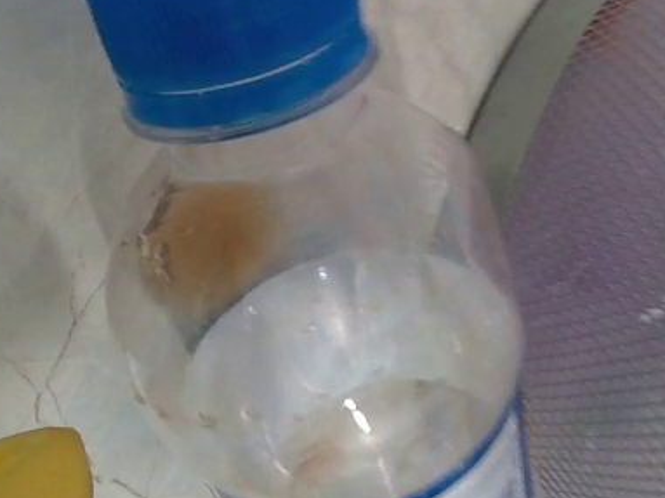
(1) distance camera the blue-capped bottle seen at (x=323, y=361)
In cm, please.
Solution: approx. 8.4cm
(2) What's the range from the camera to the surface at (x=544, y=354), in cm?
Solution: approx. 15.4cm
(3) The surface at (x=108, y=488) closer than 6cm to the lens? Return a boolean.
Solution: false
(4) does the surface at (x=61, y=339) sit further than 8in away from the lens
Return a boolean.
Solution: false
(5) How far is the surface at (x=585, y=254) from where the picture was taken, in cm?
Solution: approx. 14.6cm
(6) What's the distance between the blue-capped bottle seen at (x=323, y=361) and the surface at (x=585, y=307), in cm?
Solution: approx. 8.3cm
